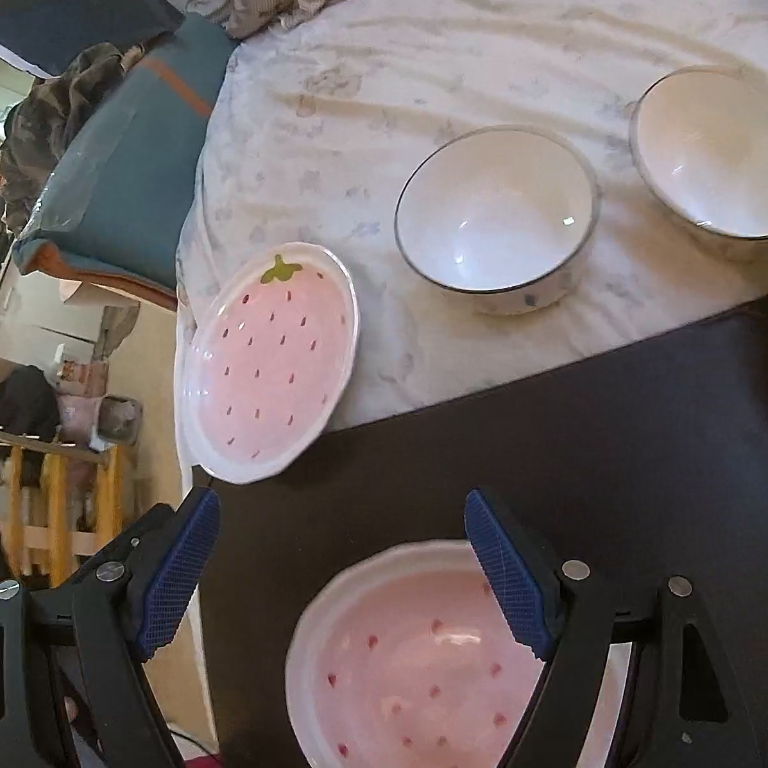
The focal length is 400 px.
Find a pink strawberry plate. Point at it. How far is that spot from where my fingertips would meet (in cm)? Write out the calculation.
Where the fingertips would meet: pixel (345, 497), depth ≈ 12.9 cm
Pink strawberry plate: pixel (270, 358), depth ≈ 32.9 cm
Forward = object depth − fingertip depth = 32.9 − 12.9 = 20.0 cm
Right of the fingertips ≈ -6.2 cm
Down from the fingertips ≈ -6.1 cm
Distance = √(forward² + right² + down²) = √(20.0² + (-6.2)² + (-6.1)²) = 21.8 cm
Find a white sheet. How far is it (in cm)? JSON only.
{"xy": [327, 112], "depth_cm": 35.6}
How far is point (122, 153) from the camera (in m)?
0.415
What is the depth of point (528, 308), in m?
0.185
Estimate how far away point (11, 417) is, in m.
1.542
